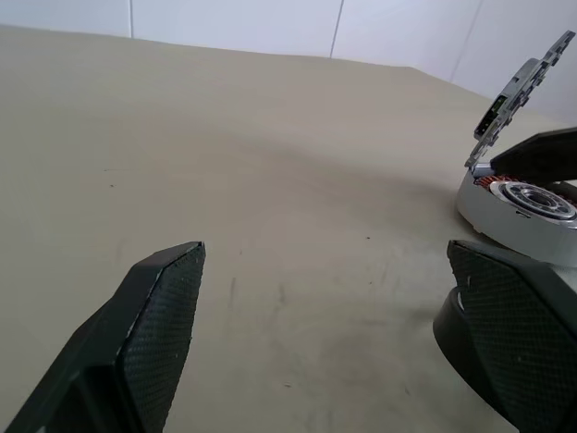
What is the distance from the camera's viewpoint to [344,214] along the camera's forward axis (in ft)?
0.775

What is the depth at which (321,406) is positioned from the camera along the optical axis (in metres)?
0.121

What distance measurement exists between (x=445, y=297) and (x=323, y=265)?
0.063 metres

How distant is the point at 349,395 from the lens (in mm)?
126

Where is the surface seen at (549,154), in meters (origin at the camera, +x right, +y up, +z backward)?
(0.156, 0.037, -0.213)

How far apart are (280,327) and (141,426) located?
3.43 inches

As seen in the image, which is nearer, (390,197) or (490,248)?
(490,248)

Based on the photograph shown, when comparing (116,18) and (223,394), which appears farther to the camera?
(116,18)

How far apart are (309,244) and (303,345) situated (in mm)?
69

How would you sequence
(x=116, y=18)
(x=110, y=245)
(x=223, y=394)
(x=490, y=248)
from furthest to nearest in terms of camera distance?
(x=116, y=18) > (x=110, y=245) > (x=223, y=394) > (x=490, y=248)

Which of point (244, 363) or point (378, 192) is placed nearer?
point (244, 363)

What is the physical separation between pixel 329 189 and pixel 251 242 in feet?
0.303

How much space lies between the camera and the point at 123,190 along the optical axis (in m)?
0.214

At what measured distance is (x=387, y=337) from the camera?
15.2 centimetres

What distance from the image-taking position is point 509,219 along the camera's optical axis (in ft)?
0.705

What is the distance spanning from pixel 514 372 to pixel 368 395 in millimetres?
66

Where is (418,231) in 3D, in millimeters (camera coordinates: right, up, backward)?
(85, -10, -234)

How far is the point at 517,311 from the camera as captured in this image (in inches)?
2.84

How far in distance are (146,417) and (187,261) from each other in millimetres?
36

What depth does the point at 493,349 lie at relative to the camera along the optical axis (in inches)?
3.16

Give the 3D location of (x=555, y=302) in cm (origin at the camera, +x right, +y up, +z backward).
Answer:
(4.9, -1.6, -6.5)

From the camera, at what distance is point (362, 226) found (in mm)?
228

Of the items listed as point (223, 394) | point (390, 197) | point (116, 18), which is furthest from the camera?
point (116, 18)
